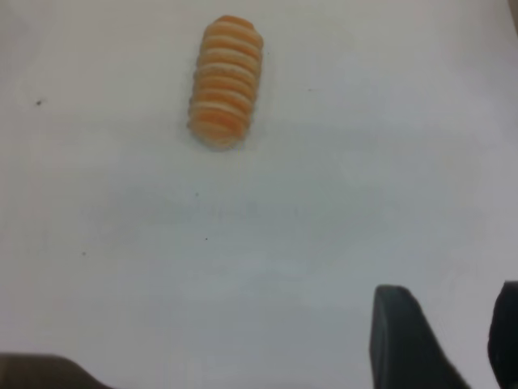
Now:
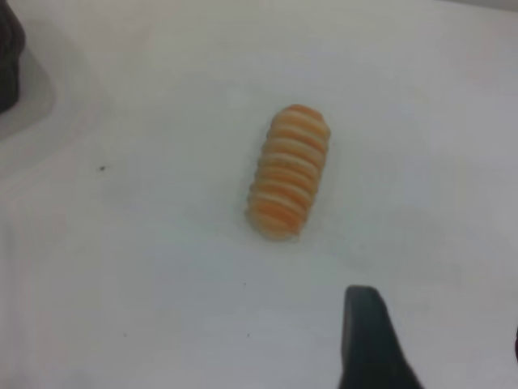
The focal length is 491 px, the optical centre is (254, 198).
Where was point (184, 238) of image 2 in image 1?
[131, 159]
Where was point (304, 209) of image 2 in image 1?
[246, 114]
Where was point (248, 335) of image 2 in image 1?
[205, 239]
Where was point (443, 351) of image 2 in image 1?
[388, 227]
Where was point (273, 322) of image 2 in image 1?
[228, 224]
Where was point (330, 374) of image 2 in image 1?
[287, 261]
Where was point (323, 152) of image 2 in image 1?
[258, 59]
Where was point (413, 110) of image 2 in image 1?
[342, 15]
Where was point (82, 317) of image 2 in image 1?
[38, 243]
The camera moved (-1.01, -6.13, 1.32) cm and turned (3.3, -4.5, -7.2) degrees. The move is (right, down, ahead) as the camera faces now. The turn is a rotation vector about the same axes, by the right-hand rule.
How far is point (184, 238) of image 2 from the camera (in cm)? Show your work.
Same point in image 1: (131, 159)
Lens distortion: small
With the camera's turn undone = (131, 159) rotated by (-3.3, 4.5, 7.2) degrees = (176, 175)
Parallax in y = 175 − 238 = -63 px
Pixels from centre = 175 − 198 = -23 px
Depth = (focal length × move down − pixels from centre × move ahead) / parallax = (491 × (-6.13) − (-23) × 1.32) / (-63) = (-3009.83 − (-30.36)) / (-63) = -2979.47 / (-63) = 47.3 cm
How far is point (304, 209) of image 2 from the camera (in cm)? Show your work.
Same point in image 1: (246, 114)
Lens distortion: small
With the camera's turn undone = (246, 114) rotated by (-3.3, 4.5, 7.2) degrees = (293, 145)
Parallax in y = 145 − 209 = -64 px
Pixels from centre = 145 − 198 = -53 px
Depth = (focal length × move down − pixels from centre × move ahead) / parallax = (491 × (-6.13) − (-53) × 1.32) / (-64) = (-3009.83 − (-69.96)) / (-64) = -2939.87 / (-64) = 45.9 cm
